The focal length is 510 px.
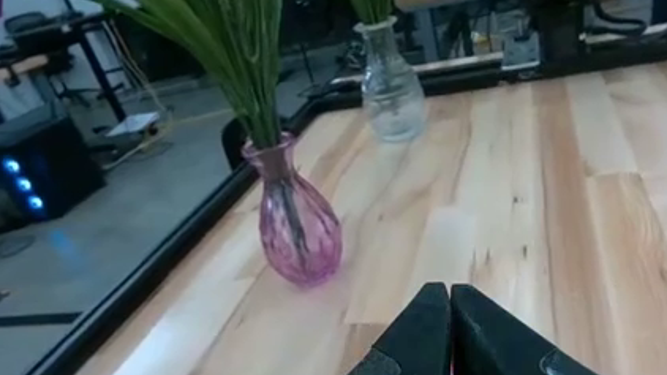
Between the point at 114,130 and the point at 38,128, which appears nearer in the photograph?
the point at 38,128

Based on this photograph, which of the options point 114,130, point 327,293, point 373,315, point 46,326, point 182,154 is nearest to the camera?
point 373,315

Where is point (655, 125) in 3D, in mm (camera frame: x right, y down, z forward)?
(312, -61, 463)

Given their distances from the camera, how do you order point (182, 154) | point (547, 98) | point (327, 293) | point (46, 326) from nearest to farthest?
1. point (327, 293)
2. point (547, 98)
3. point (46, 326)
4. point (182, 154)

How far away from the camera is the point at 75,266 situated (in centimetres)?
259.2

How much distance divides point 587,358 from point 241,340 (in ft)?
0.738

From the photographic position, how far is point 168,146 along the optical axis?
13.190ft

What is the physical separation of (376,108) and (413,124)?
0.053m

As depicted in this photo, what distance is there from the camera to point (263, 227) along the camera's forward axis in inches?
14.83

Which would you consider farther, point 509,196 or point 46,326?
point 46,326

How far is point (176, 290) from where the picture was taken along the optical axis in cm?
44.5

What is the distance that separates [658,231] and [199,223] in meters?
0.406

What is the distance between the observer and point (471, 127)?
0.588 metres

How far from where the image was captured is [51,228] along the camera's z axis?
3136mm

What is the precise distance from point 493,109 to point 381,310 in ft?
1.202

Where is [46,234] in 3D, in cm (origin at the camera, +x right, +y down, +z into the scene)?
(-158.3, 27.2, 305.6)

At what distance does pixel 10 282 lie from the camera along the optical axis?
2623mm

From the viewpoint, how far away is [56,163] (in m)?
3.260

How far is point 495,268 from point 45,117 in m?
3.641

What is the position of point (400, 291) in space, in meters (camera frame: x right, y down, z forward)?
(0.048, 0.073, 0.353)

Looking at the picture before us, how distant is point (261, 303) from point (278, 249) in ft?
0.161

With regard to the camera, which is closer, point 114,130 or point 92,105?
point 114,130

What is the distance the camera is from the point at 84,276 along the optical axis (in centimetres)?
247.7
